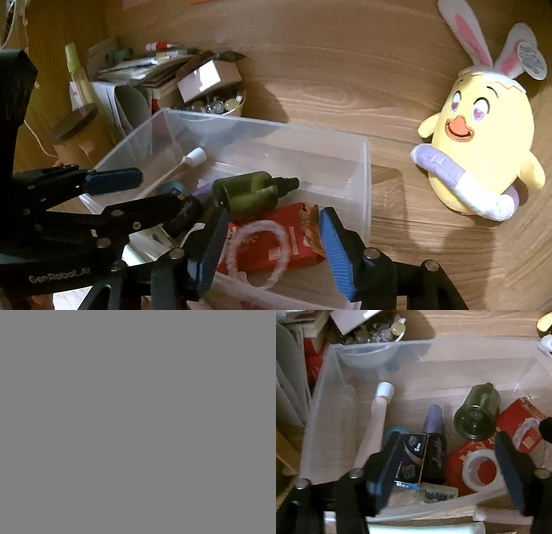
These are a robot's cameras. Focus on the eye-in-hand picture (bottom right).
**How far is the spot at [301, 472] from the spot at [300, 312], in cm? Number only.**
13.0

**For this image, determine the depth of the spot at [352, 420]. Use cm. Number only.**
21.5

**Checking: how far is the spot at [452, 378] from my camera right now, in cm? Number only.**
23.9

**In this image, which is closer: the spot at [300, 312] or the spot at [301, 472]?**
spot at [301, 472]

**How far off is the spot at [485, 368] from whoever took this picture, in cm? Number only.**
22.9

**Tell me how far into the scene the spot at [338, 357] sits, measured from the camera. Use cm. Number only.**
18.6

